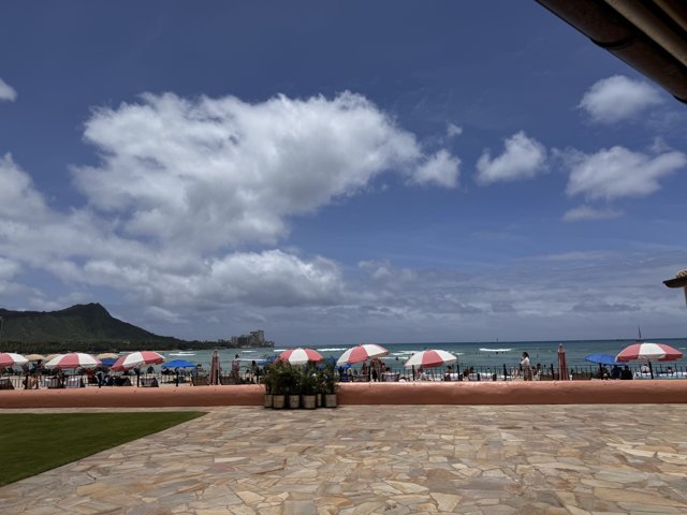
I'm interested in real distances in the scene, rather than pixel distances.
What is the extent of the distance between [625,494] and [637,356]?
13.3m

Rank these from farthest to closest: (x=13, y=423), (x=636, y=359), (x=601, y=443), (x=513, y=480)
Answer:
1. (x=636, y=359)
2. (x=13, y=423)
3. (x=601, y=443)
4. (x=513, y=480)

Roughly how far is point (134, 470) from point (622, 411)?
1189cm

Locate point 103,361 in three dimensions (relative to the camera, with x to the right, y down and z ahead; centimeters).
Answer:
(-2020, 872, 4194)

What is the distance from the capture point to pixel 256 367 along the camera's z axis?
91.7 ft

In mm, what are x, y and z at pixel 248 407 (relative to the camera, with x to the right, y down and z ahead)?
(-2981, 4700, 15633)

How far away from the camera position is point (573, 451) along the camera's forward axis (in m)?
8.66

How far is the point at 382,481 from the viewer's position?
7074mm

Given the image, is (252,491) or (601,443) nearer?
(252,491)

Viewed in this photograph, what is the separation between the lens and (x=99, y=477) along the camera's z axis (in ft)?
24.7

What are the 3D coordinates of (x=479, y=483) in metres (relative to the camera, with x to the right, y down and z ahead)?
(1.87, 3.11, 6.86)

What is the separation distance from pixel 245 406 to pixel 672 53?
15633 millimetres

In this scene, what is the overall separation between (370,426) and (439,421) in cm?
183

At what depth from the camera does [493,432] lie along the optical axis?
34.6 feet

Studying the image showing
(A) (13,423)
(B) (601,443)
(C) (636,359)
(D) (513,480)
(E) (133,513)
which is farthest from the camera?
(C) (636,359)

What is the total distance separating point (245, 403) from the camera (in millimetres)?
15992

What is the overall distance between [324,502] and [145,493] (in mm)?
2492

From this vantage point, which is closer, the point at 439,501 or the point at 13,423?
the point at 439,501

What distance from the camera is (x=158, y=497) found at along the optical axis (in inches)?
256

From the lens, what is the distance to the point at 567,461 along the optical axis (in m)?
7.92

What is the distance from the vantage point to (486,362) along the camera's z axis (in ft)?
257

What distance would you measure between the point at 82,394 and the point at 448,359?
508 inches

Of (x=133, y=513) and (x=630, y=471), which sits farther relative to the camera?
(x=630, y=471)
